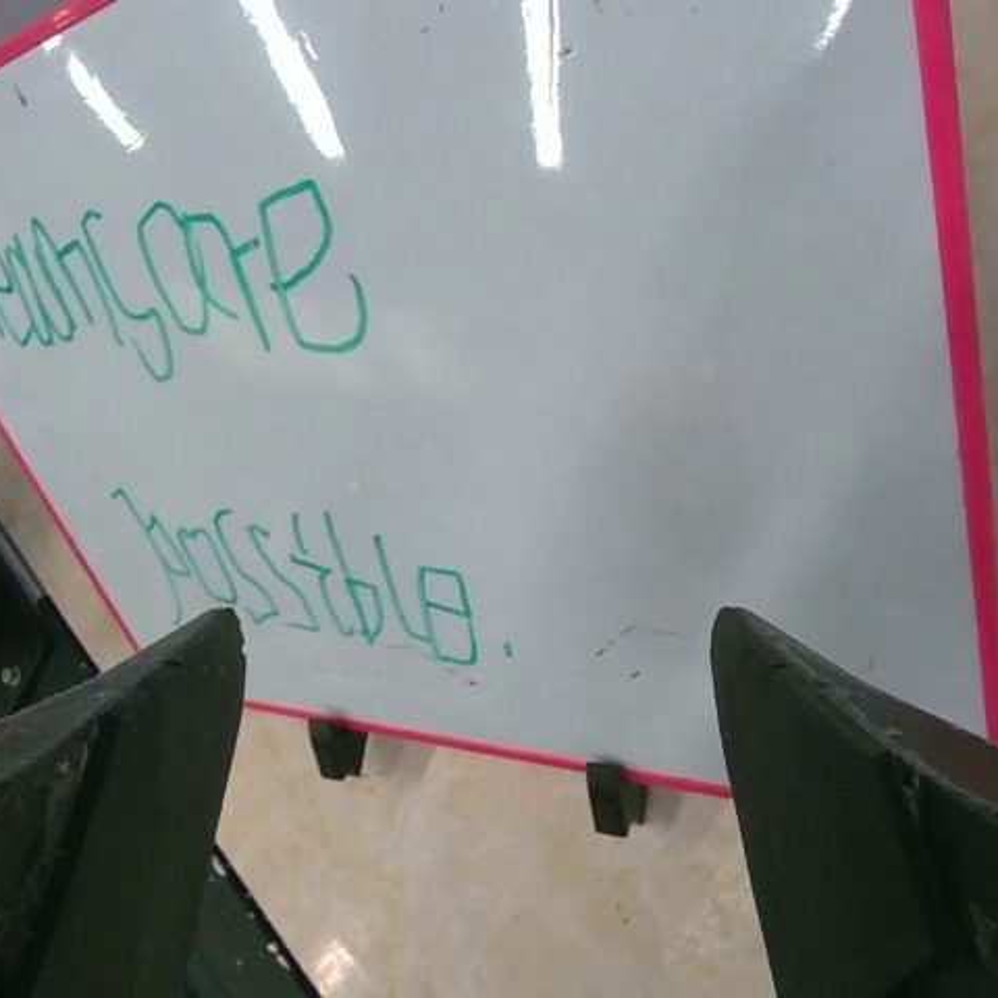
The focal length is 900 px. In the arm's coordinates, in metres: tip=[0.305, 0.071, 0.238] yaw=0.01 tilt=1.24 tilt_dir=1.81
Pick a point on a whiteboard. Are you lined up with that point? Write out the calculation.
Whiteboard: pixel (450, 300)
Spot straight below the gripper: (819, 717)
Gap right in the picture ≈ -0.054 m
Gap up in the picture ≈ 0.110 m
Picture right, in the arm's axes = (cos(yaw), sin(yaw)) = (cos(0.01), sin(0.01)) = (1.000, 0.010)
Picture up, in the arm's axes = (-sin(yaw), cos(yaw)) = (-0.010, 1.000)
Move = gap right · picture right + gap up · picture up = -0.054 · (1.000, 0.010) + 0.110 · (-0.010, 1.000) = (-0.055, 0.109) m
Goal = tip + move = (0.305, 0.071) + (-0.055, 0.109) = (0.250, 0.180) m
Length of the move = √((-0.055)² + 0.109²) = 0.122 m
Lined up (within 0.02 m)? 0.122 ≥ 0.02, so no
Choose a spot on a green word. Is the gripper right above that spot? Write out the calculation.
Green word: pixel (298, 587)
Spot straight below the gripper: (819, 717)
Gap right in the picture ≈ -0.190 m
Gap up in the picture ≈ 0.056 m
Picture right, in the arm's axes = (cos(yaw), sin(yaw)) = (cos(0.01), sin(0.01)) = (1.000, 0.010)
Picture up, in the arm's axes = (-sin(yaw), cos(yaw)) = (-0.010, 1.000)
Move = gap right · picture right + gap up · picture up = -0.190 · (1.000, 0.010) + 0.056 · (-0.010, 1.000) = (-0.191, 0.054) m
Goal = tip + move = (0.305, 0.071) + (-0.191, 0.054) = (0.114, 0.125) m
Length of the move = √((-0.191)² + 0.054²) = 0.198 m
Lined up (within 0.02 m)? 0.198 ≥ 0.02, so no
